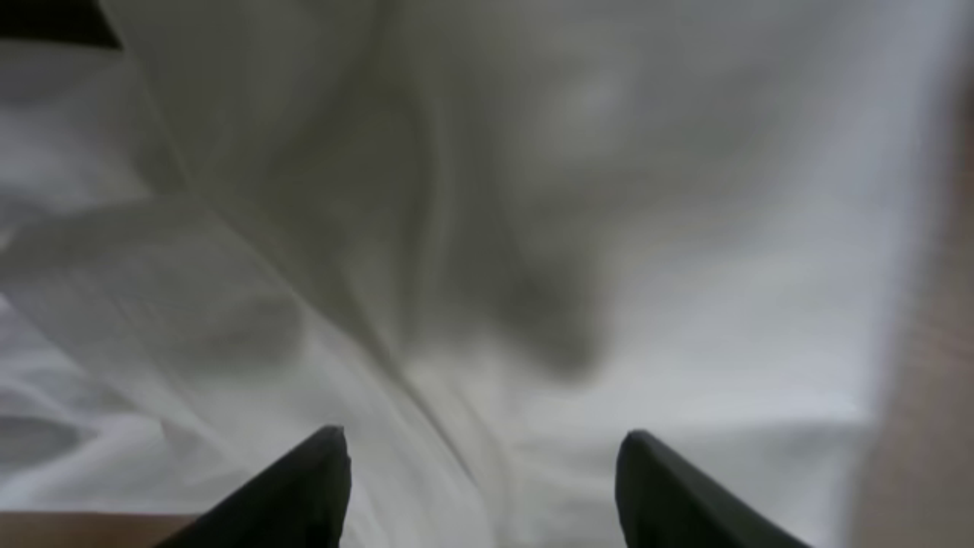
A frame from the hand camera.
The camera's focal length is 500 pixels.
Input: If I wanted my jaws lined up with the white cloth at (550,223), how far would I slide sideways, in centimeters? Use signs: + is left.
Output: -1.8
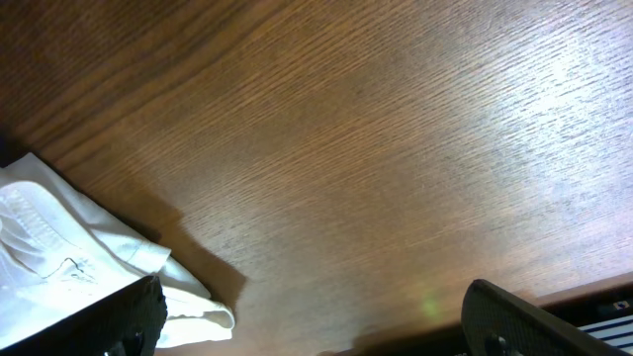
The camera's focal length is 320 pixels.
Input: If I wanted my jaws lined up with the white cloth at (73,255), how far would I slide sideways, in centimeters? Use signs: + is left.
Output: +17.5
